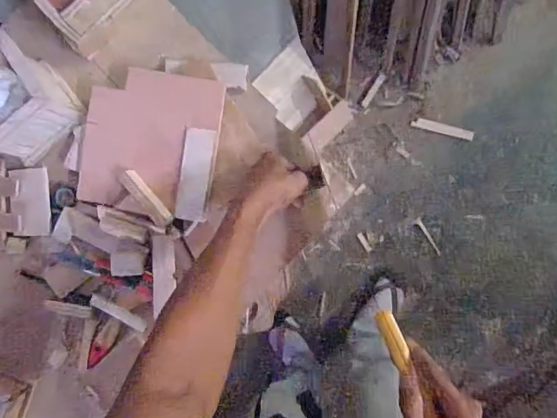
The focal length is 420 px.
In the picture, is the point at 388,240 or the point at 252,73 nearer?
the point at 252,73

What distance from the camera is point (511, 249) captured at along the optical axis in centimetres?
134.6

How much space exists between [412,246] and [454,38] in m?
0.641

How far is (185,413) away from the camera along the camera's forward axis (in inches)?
12.71

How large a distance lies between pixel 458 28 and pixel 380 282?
0.799 meters

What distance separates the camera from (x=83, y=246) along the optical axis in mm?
575

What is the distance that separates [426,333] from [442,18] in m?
0.929

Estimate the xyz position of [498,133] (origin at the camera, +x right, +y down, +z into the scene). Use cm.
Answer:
(68.7, -23.6, 135.9)

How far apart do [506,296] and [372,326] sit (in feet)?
1.437

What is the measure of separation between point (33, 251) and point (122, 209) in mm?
164

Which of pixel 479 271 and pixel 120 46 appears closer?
pixel 120 46

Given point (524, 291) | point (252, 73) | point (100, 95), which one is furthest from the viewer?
point (524, 291)

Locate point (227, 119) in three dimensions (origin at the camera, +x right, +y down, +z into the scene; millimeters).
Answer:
(-69, -120, 567)

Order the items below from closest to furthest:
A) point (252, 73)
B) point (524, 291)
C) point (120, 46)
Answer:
point (120, 46) → point (252, 73) → point (524, 291)

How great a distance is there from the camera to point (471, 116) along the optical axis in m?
1.365

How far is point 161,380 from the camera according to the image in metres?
0.326

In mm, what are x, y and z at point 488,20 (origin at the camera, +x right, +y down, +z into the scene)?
(622, -559, 1290)

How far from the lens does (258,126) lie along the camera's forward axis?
23.34 inches

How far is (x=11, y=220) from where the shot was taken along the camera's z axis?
595 millimetres

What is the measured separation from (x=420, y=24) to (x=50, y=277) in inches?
46.03

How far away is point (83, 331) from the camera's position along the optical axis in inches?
23.29

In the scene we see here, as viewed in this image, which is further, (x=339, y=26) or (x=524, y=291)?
(x=524, y=291)

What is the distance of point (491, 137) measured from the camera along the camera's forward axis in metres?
1.361
